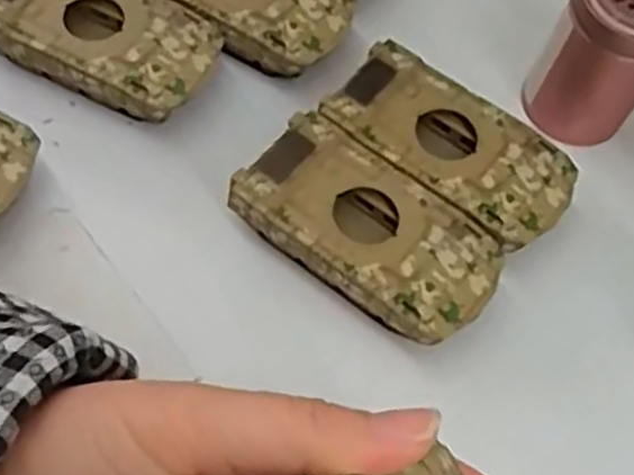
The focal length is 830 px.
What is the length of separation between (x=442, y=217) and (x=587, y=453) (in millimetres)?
98

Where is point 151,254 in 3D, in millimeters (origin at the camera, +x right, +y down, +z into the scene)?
(-64, 7, 314)

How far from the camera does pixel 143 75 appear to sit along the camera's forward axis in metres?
0.325

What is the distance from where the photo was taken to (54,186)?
1.052 feet

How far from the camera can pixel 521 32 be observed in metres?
0.414

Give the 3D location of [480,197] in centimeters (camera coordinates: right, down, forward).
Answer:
(6.0, -1.4, 31.9)

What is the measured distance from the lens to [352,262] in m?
0.297

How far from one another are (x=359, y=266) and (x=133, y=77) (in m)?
0.117

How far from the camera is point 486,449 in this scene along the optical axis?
0.962ft

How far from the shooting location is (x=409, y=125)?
0.332m

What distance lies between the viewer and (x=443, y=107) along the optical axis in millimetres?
341

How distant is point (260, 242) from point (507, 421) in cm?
11.1

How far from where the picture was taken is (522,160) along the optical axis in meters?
0.330

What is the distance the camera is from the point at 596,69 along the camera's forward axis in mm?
337

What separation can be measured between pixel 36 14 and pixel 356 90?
5.24 inches

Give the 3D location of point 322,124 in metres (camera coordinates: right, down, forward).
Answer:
(0.001, -0.043, 0.324)
